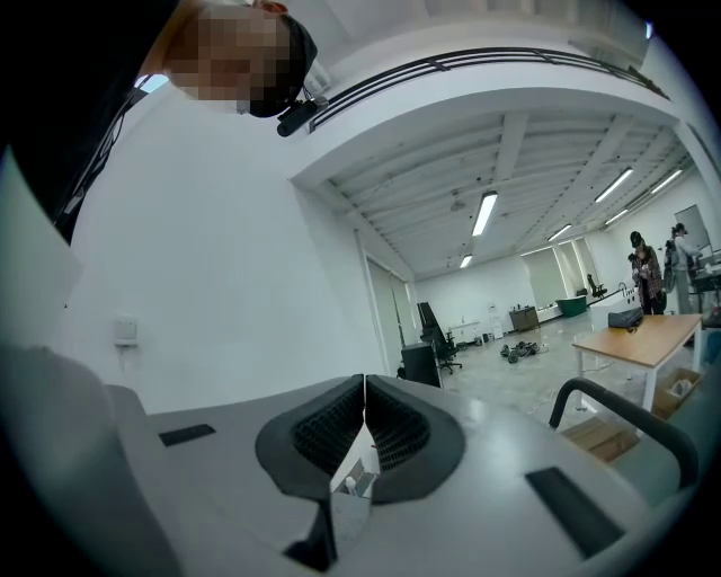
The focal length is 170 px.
<question>Distance to the point at 375,323 exceeds distance to the point at 317,256 by how much? Reply in plain English.</question>
<answer>The point at 375,323 is 0.67 metres farther back.</answer>
<question>Distance to the point at 451,344 exceeds distance to the point at 484,372 by how much? Reply in plain English.</question>
<answer>The point at 451,344 is 1.49 metres farther back.</answer>
<question>Distance to the point at 287,245 exceeds distance to the point at 268,275 by how much? Reply in plain English.</question>
<answer>The point at 287,245 is 0.18 metres farther back.</answer>
<question>What distance separates the point at 451,344 from the point at 268,275? Reply in plain English.</question>
<answer>It's about 4.74 metres.</answer>
<question>I need the actual distance from the point at 287,245 to the point at 375,323, not the on-screen one. Reply in plain English.</question>
<answer>roughly 1.31 metres</answer>
<question>how far the point at 388,222 from the point at 317,256
Reply in plain English.</question>
<answer>I'd say 1.63 metres.</answer>
